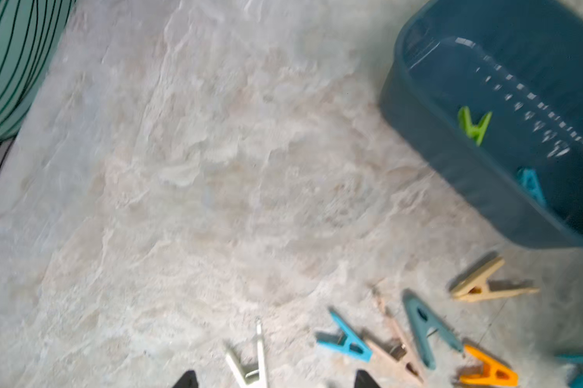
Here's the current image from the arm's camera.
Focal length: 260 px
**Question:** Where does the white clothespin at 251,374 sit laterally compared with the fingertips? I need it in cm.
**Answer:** 2.1 cm to the left

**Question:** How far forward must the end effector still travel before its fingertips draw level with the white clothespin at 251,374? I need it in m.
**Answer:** 0.090 m

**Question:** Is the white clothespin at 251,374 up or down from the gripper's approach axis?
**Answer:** down

